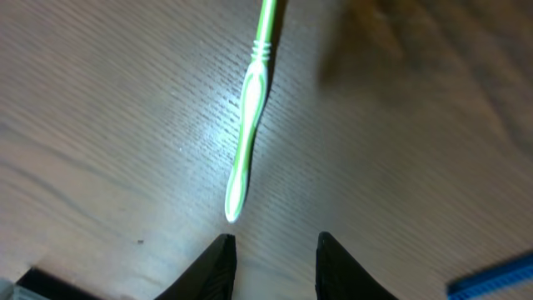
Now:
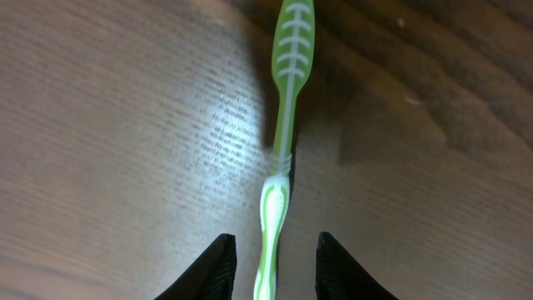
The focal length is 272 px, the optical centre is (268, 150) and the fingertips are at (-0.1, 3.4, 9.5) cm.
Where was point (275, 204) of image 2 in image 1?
[253, 95]
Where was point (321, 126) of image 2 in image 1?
[300, 30]
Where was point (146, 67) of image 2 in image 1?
out of view
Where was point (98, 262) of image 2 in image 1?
[96, 147]
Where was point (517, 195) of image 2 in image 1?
[461, 122]
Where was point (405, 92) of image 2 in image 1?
[373, 4]
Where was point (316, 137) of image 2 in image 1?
[294, 40]
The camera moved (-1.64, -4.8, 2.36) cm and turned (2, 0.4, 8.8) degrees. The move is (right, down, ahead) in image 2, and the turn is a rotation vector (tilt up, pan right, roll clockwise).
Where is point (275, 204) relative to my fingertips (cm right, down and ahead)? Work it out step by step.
Same point in image 1: (253, 95)
Lens distortion: small
Corrected for the turn = (253, 95) rotated by (-2, -0.4, -8.8) degrees = (244, 108)
Disparity in y = 108 - 204 = -96 px
Pixels from centre = 108 - 150 = -42 px
Depth = (focal length × move down - pixels from centre × move ahead) / disparity = (272 × (-4.8) - (-42) × 2.36) / (-96) = (-1305.6 - (-99.12)) / (-96) = -1206.48 / (-96) = 12.6 cm
Right of the camera = (x - centre x) × depth / focal length = (275 - 268) × 12.6 / 272 = 0.3 cm
Down from the camera = (y - centre y) × depth / focal length = (204 - 150) × 12.6 / 272 = 2.5 cm
Offset = (right, down, depth) - fingertips = (0.3, 2.5, 12.6) - (-0.1, 3.4, 9.5) = (0.4, -0.9, 3.1) cm
Would closing now pinch that exact spot? no
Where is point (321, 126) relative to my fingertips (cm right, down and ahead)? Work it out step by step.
Same point in image 1: (300, 30)
Lens distortion: small
Corrected for the turn = (300, 30) rotated by (-2, -0.4, -8.8) degrees = (280, 38)
Disparity in y = 38 - 126 = -88 px
Pixels from centre = 38 - 150 = -112 px
Depth = (focal length × move down - pixels from centre × move ahead) / disparity = (272 × (-4.8) - (-112) × 2.36) / (-88) = (-1305.6 - (-264.32)) / (-88) = -1041.28 / (-88) = 11.8 cm
Right of the camera = (x - centre x) × depth / focal length = (321 - 268) × 11.8 / 272 = 2.3 cm
Down from the camera = (y - centre y) × depth / focal length = (126 - 150) × 11.8 / 272 = -1.0 cm
Offset = (right, down, depth) - fingertips = (2.3, -1.0, 11.8) - (-0.1, 3.4, 9.5) = (2.4, -4.4, 2.3) cm
Would closing now pinch that exact spot? no
